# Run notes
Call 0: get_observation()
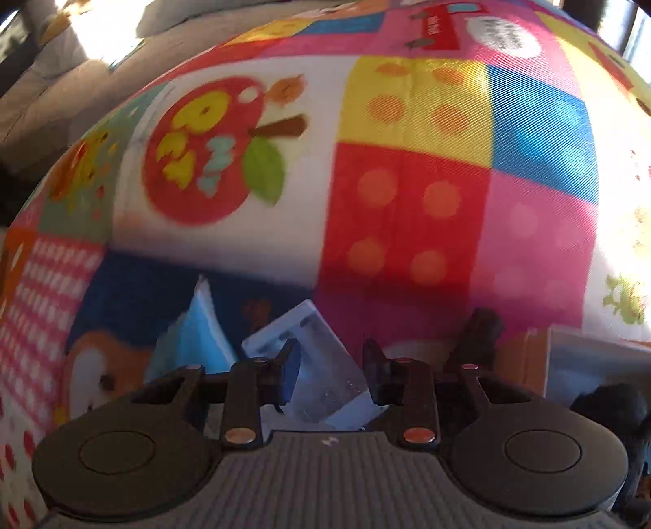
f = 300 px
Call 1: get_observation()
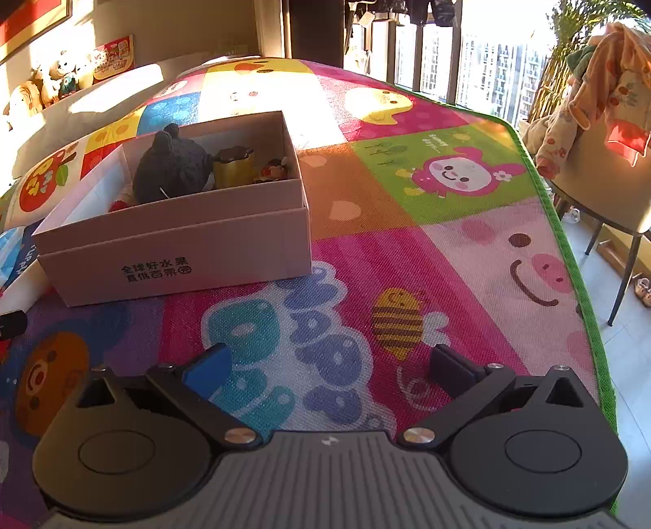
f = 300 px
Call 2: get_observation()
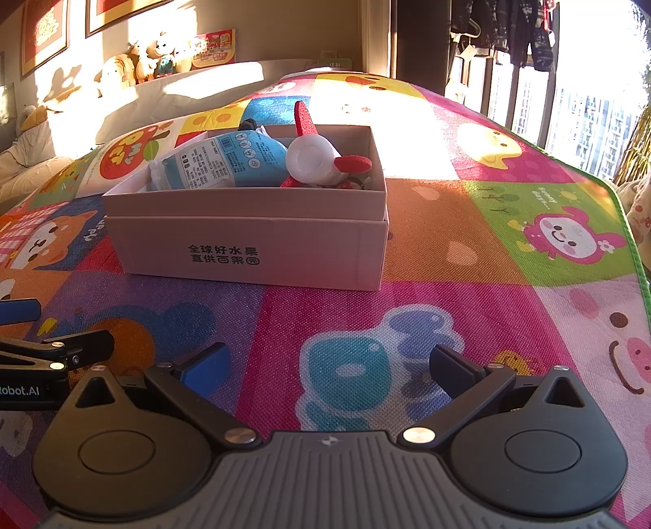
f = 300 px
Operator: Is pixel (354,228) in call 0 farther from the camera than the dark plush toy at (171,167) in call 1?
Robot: No
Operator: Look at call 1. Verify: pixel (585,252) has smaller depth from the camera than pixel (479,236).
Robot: No
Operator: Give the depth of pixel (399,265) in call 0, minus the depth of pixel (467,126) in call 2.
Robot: -23.4 cm
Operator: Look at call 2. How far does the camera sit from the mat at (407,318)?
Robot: Approximately 17.9 cm
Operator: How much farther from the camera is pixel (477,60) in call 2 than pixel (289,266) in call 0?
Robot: 253.8 cm
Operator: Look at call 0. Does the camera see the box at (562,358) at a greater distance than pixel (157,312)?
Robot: No
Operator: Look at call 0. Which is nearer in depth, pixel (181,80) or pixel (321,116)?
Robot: Pixel (321,116)
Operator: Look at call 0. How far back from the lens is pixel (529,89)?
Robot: Approximately 15.9 cm
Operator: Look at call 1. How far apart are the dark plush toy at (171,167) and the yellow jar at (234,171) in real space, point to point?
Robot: Approximately 5.9 cm
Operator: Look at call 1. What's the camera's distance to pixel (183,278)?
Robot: Approximately 17.9 cm
